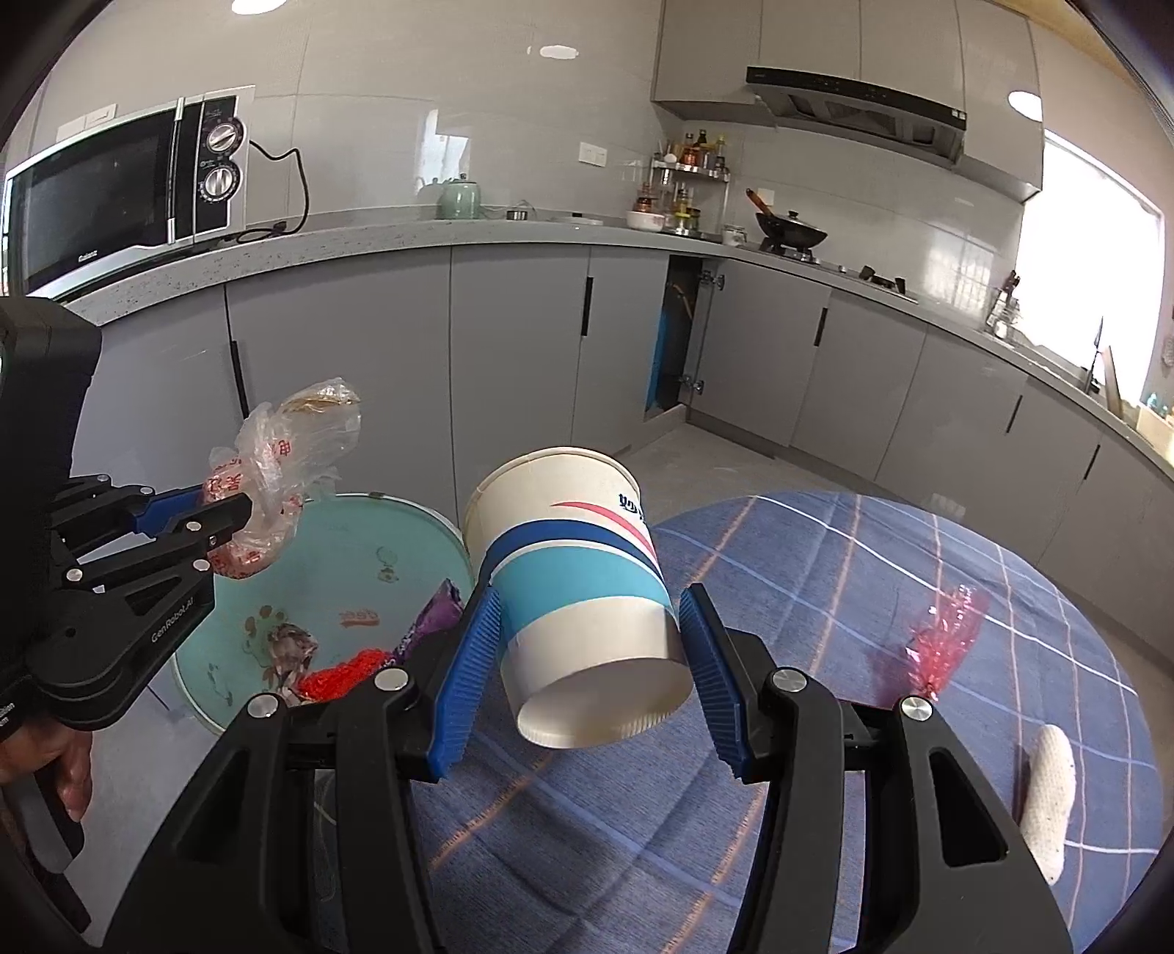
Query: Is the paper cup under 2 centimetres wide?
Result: no
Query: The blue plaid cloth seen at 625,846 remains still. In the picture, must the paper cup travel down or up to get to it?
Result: down
